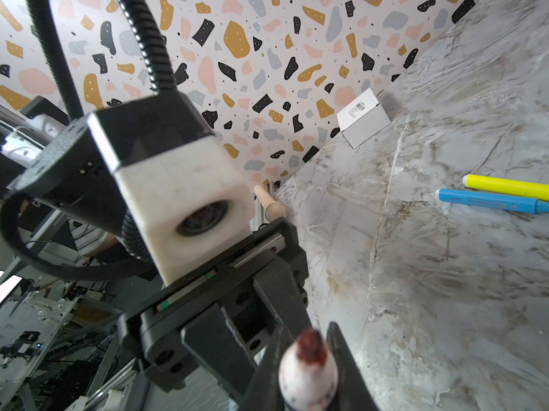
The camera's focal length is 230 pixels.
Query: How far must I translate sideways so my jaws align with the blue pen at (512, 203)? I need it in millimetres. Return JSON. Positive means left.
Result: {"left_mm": -212}
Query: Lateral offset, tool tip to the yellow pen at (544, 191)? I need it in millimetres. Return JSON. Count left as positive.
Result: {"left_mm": -232}
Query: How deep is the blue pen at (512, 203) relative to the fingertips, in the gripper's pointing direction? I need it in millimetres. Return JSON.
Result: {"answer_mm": 154}
